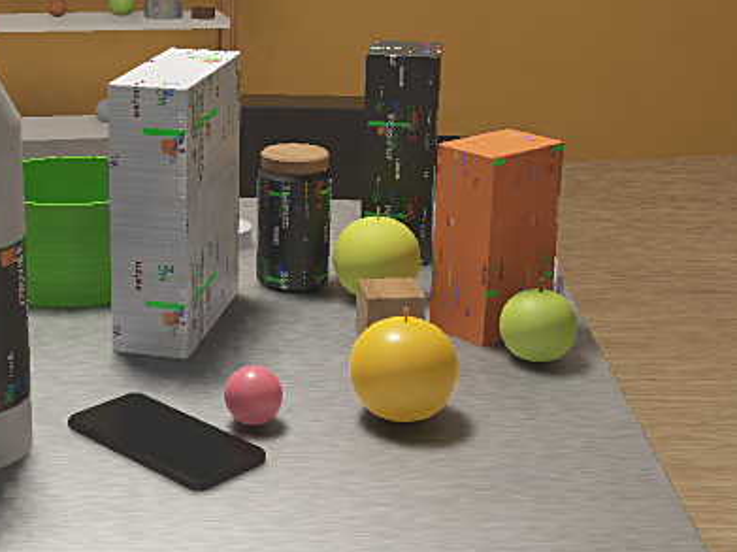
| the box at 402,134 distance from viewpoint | 134.0cm |
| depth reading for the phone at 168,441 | 97.4cm |
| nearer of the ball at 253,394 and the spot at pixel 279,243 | the ball at 253,394 |
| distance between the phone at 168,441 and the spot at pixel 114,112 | 26.9cm |
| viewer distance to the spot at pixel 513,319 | 113.7cm |
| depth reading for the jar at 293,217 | 126.1cm |
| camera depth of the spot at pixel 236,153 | 123.4cm |
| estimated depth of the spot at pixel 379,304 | 115.0cm |
